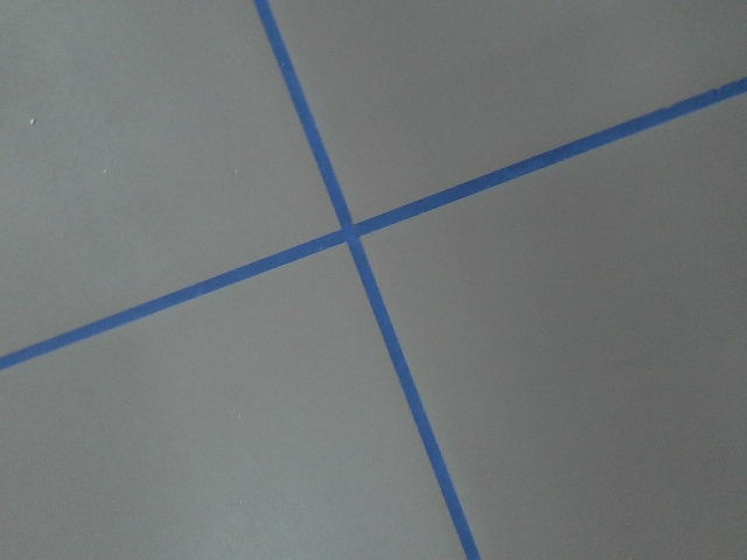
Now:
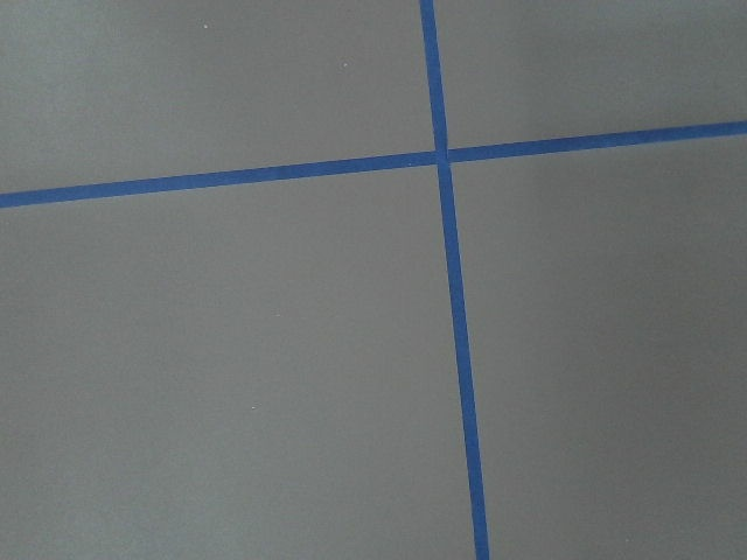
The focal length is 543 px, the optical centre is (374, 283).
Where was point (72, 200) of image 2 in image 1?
[38, 356]
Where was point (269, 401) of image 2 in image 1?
[252, 496]
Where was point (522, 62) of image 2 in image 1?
[404, 119]
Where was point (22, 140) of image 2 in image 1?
out of view
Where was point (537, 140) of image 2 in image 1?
[438, 192]
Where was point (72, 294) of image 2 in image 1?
[61, 438]
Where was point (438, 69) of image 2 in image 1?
[324, 149]
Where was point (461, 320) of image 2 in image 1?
[408, 383]
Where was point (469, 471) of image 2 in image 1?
[452, 523]
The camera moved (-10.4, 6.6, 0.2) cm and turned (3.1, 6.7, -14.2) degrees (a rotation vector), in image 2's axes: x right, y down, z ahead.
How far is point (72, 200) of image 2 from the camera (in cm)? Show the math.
Match in image 1: (38, 356)
Lens distortion: small
With the camera's turn undone = (38, 356) rotated by (-3.1, -6.7, 14.2) degrees = (-71, 292)
Parallax in x = -71 − 72 = -143 px
Pixels from centre = -71 − 374 = -445 px
Depth = (focal length × move right − pixels from centre × move ahead) ÷ parallax = (543 × (-10.4) − (-445) × 0.2) ÷ (-143) = (-5647.2 − (-89)) ÷ (-143) = -5558.2 ÷ (-143) = 38.9 cm
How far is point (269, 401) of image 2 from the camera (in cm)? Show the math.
Match in image 1: (252, 496)
Lens distortion: small
With the camera's turn undone = (252, 496) rotated by (-3.1, -6.7, 14.2) degrees = (124, 493)
Parallax in x = 124 − 269 = -145 px
Pixels from centre = 124 − 374 = -250 px
Depth = (focal length × move right − pixels from centre × move ahead) ÷ parallax = (543 × (-10.4) − (-250) × 0.2) ÷ (-145) = (-5647.2 − (-50)) ÷ (-145) = -5597.2 ÷ (-145) = 38.6 cm
